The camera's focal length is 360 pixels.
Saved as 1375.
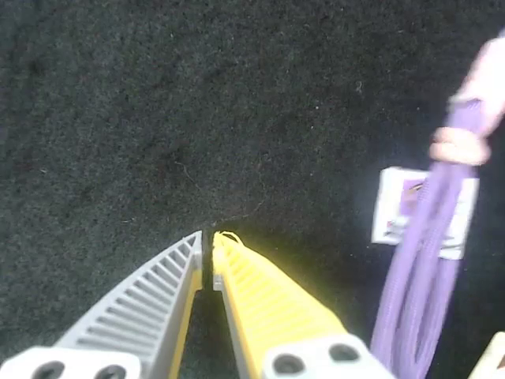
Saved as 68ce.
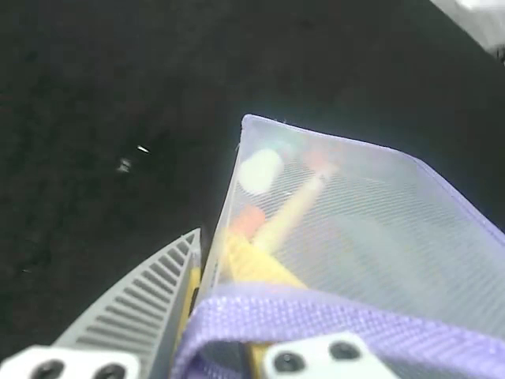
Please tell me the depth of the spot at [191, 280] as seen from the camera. Roughly 11.5 cm.
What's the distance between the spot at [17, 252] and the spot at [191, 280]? Roughly 19.7 cm.
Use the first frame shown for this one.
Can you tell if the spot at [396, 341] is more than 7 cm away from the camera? yes
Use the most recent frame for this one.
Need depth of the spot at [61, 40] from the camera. About 26.4 cm from the camera.
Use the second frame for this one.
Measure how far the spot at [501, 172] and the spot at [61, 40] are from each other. roughly 37.3 cm
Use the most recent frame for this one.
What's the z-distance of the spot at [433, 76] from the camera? It's 30.9 cm away.
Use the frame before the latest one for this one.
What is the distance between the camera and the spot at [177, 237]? About 13.1 cm.
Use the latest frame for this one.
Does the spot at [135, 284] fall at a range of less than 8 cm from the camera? no
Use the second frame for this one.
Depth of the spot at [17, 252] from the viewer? Looks like 24.9 cm.
